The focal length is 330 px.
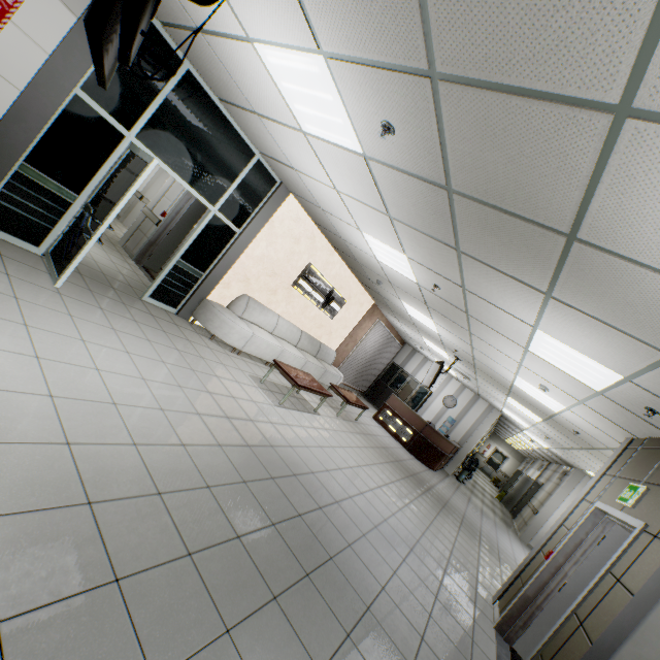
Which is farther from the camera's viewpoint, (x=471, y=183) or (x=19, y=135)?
(x=19, y=135)

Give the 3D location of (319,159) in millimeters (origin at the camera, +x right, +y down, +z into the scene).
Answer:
(-138, -2178, 4211)

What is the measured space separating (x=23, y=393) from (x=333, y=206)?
4.56 meters

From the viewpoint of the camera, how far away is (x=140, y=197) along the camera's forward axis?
10734 millimetres

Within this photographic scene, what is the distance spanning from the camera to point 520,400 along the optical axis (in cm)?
851

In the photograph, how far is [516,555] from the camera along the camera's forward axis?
30.0 feet

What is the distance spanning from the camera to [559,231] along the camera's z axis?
92.4 inches

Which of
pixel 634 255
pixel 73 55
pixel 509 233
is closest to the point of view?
pixel 634 255

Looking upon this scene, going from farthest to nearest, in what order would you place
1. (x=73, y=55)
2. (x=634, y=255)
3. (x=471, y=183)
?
(x=73, y=55)
(x=471, y=183)
(x=634, y=255)

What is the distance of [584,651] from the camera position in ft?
8.52

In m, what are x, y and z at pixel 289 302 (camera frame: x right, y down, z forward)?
(-1.05, -0.70, 8.50)

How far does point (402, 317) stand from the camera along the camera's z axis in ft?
33.2

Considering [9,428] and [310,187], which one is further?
[310,187]

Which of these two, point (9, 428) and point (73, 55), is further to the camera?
point (73, 55)

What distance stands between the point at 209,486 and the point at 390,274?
5.08 metres

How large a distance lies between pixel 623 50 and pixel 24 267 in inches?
214

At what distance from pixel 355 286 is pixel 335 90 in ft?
24.6

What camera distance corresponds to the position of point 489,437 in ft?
94.9

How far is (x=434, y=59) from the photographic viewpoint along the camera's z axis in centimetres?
187

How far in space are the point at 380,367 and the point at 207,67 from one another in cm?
1274

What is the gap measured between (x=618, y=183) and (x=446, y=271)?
273cm

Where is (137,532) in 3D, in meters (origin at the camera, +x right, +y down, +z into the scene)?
(-1.20, 1.27, 2.06)

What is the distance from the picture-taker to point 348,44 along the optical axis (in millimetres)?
2203
